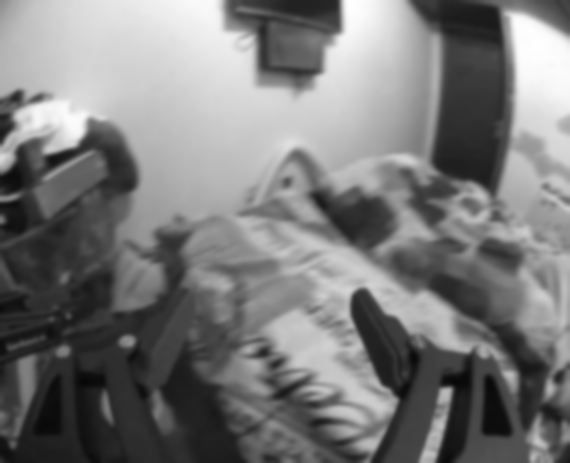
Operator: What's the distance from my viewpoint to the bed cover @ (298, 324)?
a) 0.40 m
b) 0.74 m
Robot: a)
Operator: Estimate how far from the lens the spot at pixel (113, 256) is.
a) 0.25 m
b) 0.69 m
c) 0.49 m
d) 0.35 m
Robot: b)
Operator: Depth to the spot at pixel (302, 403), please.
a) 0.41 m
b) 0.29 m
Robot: b)
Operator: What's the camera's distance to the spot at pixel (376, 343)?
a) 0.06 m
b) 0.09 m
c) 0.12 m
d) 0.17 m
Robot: b)
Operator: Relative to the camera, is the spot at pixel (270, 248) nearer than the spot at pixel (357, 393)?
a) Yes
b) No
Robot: b)
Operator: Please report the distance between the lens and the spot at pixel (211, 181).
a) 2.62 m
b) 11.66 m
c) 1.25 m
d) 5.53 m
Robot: c)
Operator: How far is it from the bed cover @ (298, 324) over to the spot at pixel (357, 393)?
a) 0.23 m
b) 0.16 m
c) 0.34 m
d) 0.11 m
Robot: b)
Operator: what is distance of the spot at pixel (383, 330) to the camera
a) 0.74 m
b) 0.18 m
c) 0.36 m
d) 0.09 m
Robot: d)
